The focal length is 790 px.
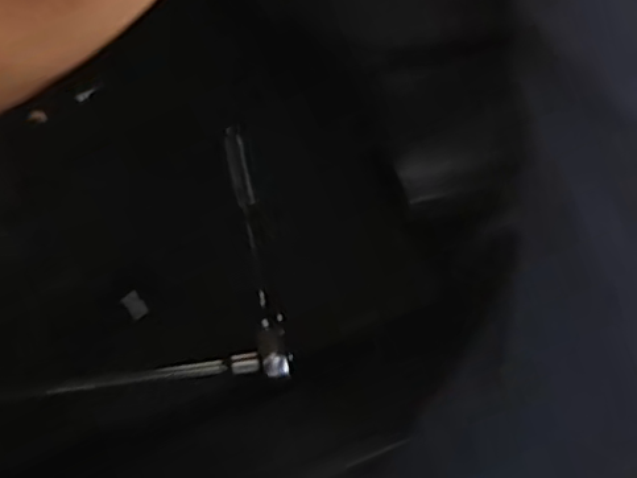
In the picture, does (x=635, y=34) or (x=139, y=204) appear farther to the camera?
(x=139, y=204)

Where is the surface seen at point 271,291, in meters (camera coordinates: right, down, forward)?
(-0.032, 0.035, 0.527)

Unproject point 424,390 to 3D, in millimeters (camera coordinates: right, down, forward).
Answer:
(66, 94, 497)

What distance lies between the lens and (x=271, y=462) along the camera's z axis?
48.4 cm

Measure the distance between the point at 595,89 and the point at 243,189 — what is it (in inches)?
13.76

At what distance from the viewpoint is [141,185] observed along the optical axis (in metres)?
0.579

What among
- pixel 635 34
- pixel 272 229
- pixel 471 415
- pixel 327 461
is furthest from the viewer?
pixel 272 229

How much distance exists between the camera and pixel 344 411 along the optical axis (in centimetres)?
49.7

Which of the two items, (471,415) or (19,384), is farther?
(19,384)

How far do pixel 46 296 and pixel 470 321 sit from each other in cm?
28.8

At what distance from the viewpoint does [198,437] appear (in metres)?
0.493

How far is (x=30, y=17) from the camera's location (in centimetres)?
21.1

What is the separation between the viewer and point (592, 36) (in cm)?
23.7

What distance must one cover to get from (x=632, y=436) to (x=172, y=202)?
1.366 feet

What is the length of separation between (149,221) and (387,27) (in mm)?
276

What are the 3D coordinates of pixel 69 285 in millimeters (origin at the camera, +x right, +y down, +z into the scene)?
(-174, 33, 552)

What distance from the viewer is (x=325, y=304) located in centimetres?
52.3

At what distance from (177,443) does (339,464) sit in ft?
0.334

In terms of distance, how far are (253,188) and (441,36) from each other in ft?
0.707

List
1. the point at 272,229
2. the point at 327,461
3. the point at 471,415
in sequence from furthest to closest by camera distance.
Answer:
the point at 272,229 > the point at 327,461 > the point at 471,415

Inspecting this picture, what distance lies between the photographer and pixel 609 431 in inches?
8.35

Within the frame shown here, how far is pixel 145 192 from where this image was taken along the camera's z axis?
57.7cm

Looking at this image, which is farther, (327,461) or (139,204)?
(139,204)
